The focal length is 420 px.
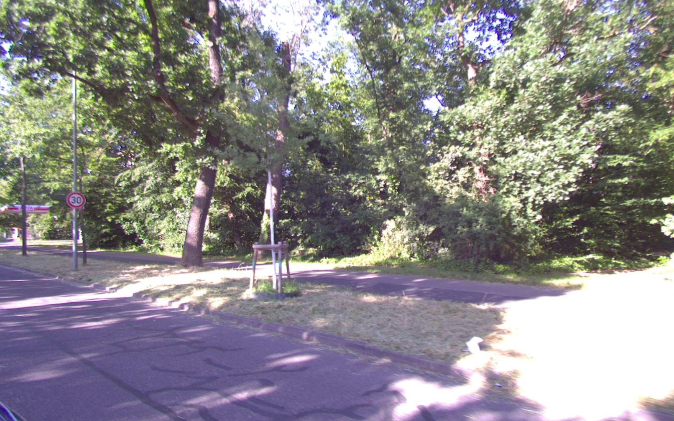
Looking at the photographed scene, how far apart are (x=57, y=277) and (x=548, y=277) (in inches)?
641

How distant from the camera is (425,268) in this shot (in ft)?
45.4

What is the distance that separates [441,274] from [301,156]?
5.38 m

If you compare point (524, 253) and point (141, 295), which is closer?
point (141, 295)

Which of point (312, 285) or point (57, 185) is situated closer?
point (312, 285)

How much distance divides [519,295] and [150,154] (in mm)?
23244

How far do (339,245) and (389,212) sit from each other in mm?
2842

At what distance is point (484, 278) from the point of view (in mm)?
11141

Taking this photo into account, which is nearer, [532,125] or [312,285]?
[312,285]

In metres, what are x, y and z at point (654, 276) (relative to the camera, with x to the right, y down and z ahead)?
(9.13, 1.85, 11.61)

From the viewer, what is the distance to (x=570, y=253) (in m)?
17.7

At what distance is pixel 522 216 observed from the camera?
12.9m

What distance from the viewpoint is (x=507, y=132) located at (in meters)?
12.0

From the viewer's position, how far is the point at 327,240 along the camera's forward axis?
62.6 ft

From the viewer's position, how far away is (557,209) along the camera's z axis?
17.5 metres

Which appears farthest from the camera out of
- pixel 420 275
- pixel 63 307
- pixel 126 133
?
pixel 126 133

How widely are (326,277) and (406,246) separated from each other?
5.44 meters

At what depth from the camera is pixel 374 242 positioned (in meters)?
19.2

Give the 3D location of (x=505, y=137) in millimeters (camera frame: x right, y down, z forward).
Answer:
(4960, -2100, 12165)

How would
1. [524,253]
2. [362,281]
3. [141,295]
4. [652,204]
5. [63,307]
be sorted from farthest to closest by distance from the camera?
1. [652,204]
2. [524,253]
3. [362,281]
4. [141,295]
5. [63,307]

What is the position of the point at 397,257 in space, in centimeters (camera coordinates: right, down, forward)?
(237, 177, 1619)

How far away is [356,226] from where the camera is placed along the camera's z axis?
1895 cm

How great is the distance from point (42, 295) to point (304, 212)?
11.9 m
